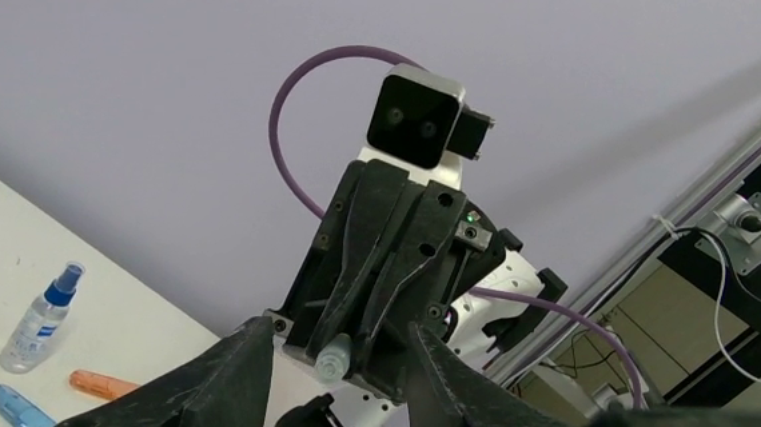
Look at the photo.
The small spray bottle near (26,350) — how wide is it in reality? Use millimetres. I'd put it at 29 mm.
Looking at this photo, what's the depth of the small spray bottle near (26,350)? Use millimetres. 493 mm.
